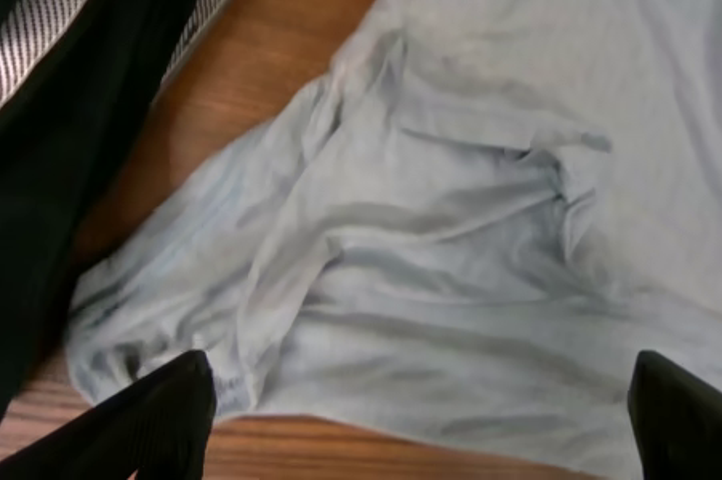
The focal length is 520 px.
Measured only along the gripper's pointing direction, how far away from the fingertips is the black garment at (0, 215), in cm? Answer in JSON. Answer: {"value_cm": 6.7}
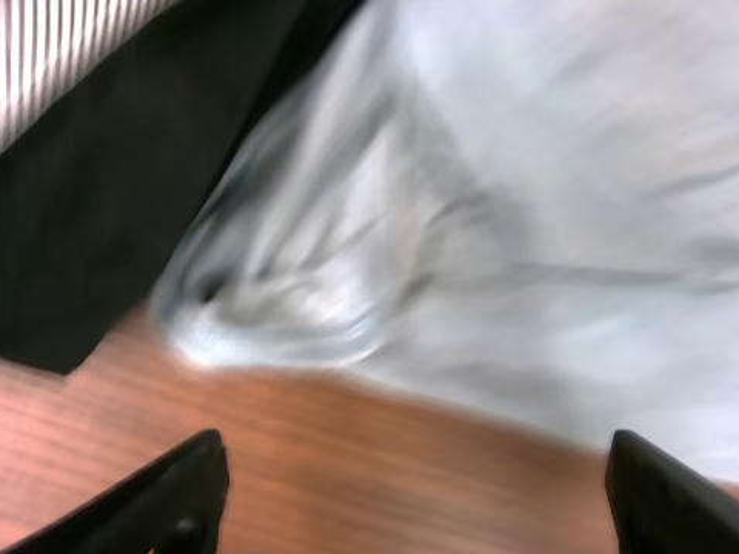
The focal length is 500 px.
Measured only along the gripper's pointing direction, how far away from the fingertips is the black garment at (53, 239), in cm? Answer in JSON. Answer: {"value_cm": 3.3}
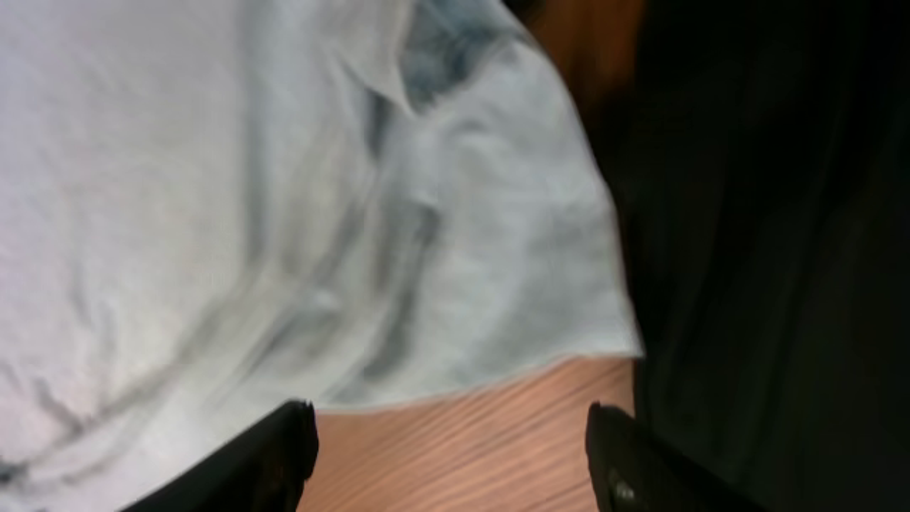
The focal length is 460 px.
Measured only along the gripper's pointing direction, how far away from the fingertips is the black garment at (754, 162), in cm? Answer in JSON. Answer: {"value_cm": 6.6}
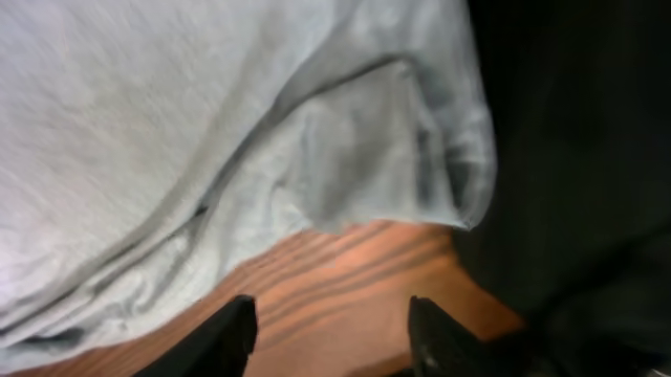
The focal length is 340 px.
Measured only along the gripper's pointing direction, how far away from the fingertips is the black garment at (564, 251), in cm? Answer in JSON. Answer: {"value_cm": 6.3}
